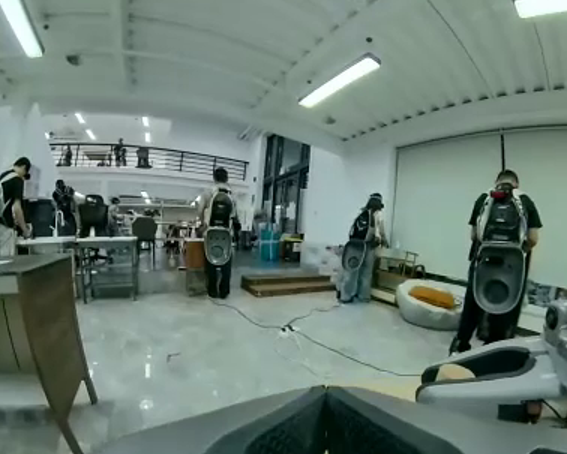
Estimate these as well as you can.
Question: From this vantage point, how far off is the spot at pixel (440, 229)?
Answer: Approx. 302 cm

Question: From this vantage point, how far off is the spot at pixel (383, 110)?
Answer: Approx. 328 cm

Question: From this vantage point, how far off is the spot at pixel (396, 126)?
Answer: Approx. 369 cm

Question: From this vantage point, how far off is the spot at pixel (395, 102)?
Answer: Approx. 299 cm

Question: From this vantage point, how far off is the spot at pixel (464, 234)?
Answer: Approx. 267 cm

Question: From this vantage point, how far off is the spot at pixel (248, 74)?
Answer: Approx. 313 cm

